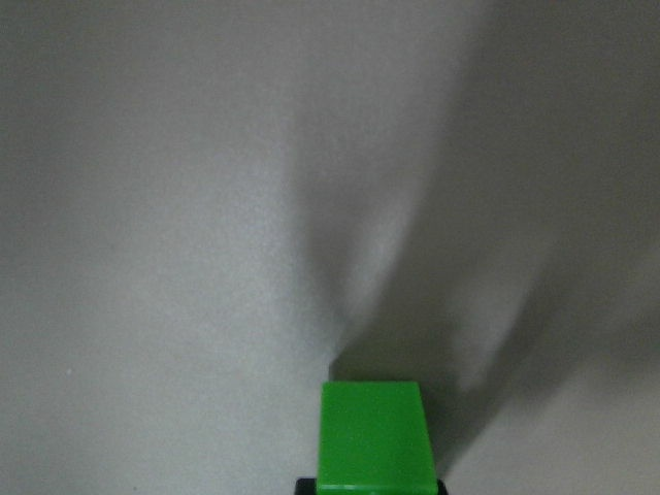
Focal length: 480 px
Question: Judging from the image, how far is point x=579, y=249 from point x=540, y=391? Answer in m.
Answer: Estimated: 0.050 metres.

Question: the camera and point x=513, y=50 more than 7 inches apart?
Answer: No

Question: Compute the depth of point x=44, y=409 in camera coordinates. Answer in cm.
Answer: That's 19.8 centimetres.

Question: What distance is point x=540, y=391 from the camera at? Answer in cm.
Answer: It's roughly 14.6 centimetres from the lens.

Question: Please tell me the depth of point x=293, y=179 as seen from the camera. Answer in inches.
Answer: Roughly 5.1 inches from the viewpoint.

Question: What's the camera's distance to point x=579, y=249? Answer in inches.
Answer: Roughly 4.8 inches.

